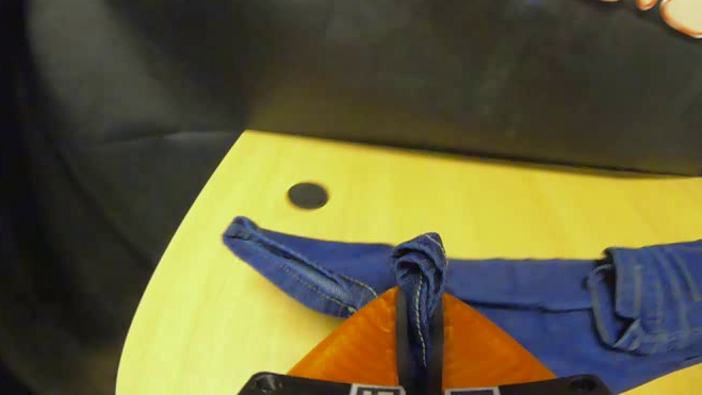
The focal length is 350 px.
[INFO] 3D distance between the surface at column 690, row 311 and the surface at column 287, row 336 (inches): 17
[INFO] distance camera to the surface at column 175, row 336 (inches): 11
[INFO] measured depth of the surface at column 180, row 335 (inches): 11
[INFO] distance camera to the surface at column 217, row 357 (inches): 11
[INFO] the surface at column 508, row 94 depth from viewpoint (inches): 16
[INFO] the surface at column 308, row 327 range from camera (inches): 12
